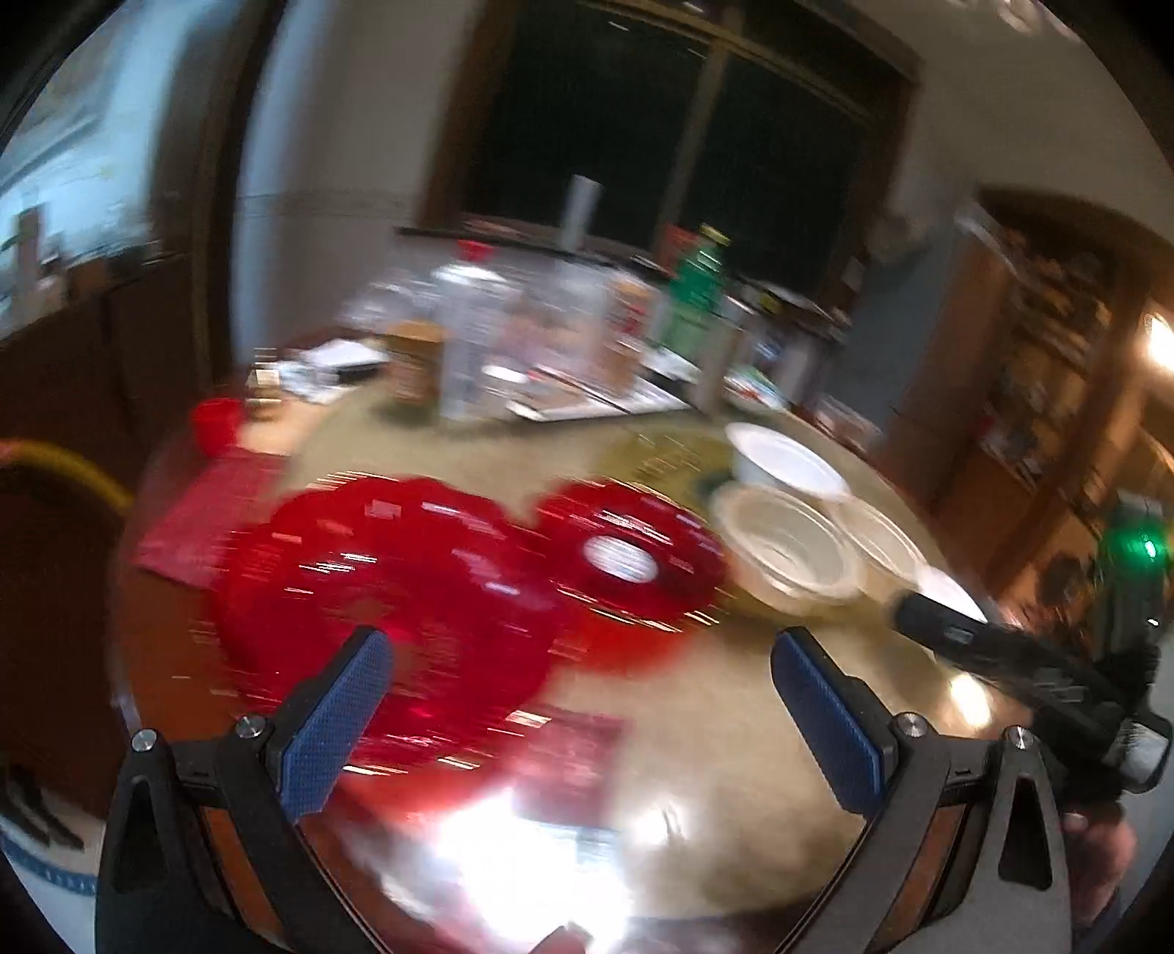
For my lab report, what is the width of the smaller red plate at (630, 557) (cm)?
Probably around 14.8 cm.
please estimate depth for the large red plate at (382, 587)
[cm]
Somewhere near 26.2 cm.
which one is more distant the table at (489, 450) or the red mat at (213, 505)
I think the table.
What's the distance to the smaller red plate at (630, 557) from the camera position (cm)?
35.6 cm or so.
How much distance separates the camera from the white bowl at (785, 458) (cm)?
Depth: 53.8 cm.
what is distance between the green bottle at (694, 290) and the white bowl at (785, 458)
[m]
The distance is about 0.559 m.
